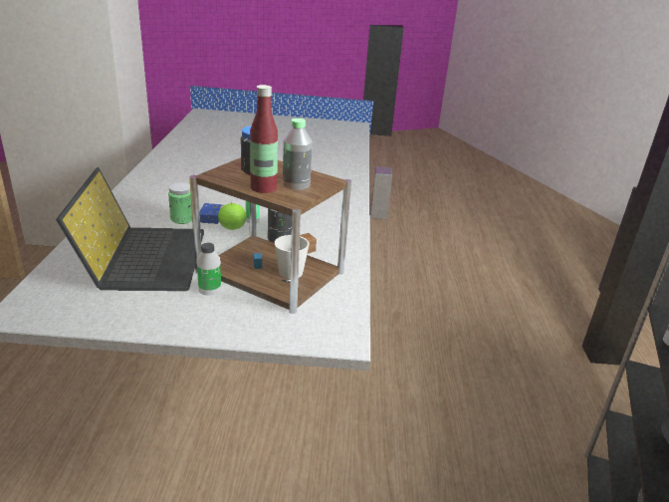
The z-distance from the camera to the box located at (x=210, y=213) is 1.72 meters.
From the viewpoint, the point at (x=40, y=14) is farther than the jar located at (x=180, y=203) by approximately 0.65 meters.
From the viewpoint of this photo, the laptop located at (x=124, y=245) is 1.56 meters away.
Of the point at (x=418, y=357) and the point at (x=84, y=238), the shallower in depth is the point at (x=84, y=238).
